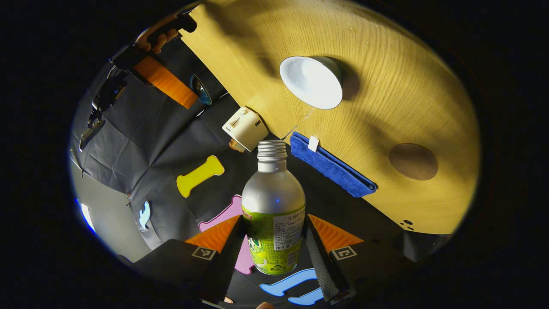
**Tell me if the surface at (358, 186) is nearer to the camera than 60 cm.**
Yes

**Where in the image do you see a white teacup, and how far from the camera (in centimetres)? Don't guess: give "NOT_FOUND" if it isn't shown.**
(310, 81), 13.6 cm

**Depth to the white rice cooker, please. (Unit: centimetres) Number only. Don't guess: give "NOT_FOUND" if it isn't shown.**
NOT_FOUND

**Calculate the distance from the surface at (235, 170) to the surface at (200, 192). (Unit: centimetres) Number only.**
24.8

